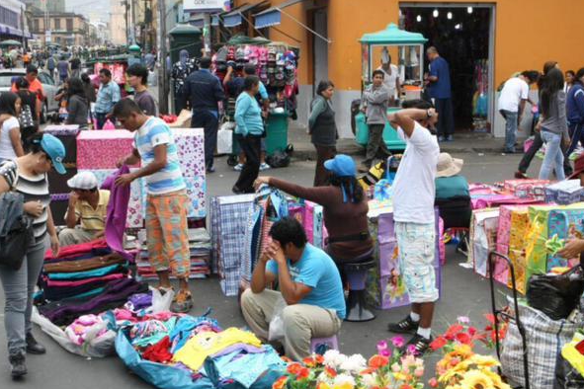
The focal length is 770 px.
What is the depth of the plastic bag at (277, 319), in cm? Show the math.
Edge pixels: (279, 296), (276, 341)
Physical size ≈ 33.5 cm
Size in the image = √((279 - 276)² + (341 - 296)²) = 45 px
Distance = focal length · physical size / size in the image = 770 · 33.5 / 45 = 573.2 cm
